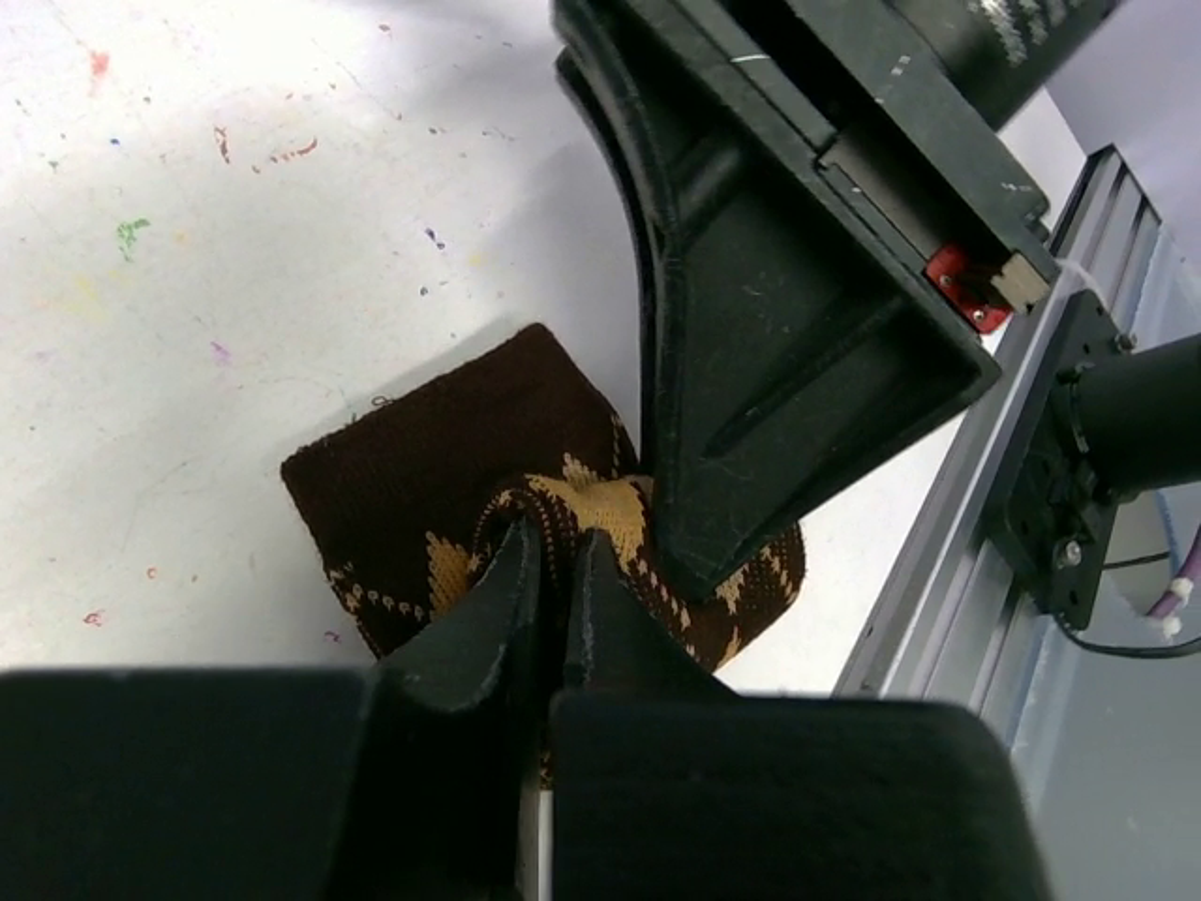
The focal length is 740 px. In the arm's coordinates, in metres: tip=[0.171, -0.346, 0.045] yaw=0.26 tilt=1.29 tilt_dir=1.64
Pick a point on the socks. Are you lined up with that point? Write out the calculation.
Socks: at (423, 492)
Where the gripper would land if it went straight down: (490, 570)
Offset right in the image ≈ -0.025 m
Offset up in the image ≈ 0.011 m
Image right, in the arm's axes = (cos(yaw), sin(yaw)) = (cos(0.26), sin(0.26)) = (0.966, 0.257)
Image up, in the arm's axes = (-sin(yaw), cos(yaw)) = (-0.257, 0.966)
Move = offset right × image right + offset up × image up = -0.025 × (0.966, 0.257) + 0.011 × (-0.257, 0.966) = (-0.027, 0.004) m
Target = tip + move = (0.171, -0.346) + (-0.027, 0.004) = (0.144, -0.342) m
Distance to move = √((-0.027)² + 0.004²) = 0.027 m
Lined up (within 0.02 m)? 0.027 ≥ 0.02, so no
